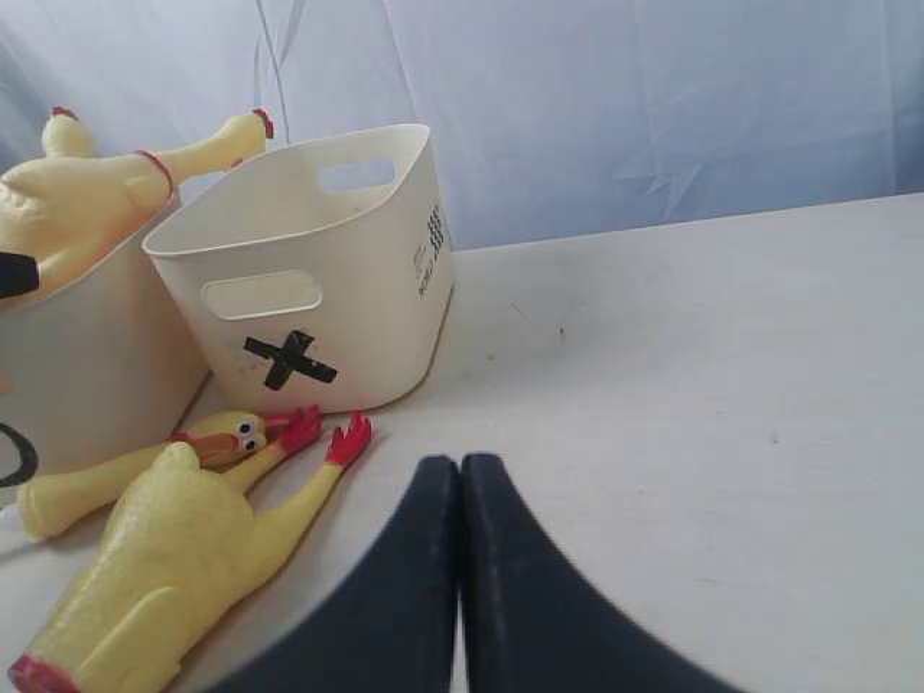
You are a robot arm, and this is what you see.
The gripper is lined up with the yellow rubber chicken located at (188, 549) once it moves 4.9 in to the left and 5.9 in down.
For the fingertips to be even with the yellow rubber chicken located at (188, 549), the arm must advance 7.0 in.
